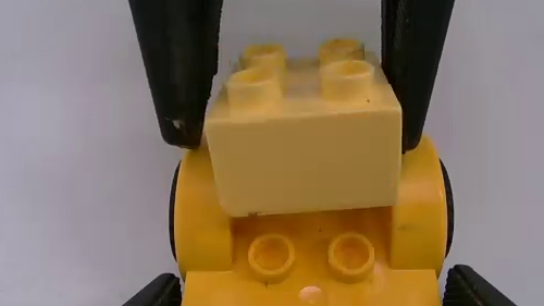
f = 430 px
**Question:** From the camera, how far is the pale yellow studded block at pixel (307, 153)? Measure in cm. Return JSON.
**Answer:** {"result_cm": 7.5}

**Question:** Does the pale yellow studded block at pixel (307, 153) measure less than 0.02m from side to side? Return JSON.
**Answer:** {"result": false}

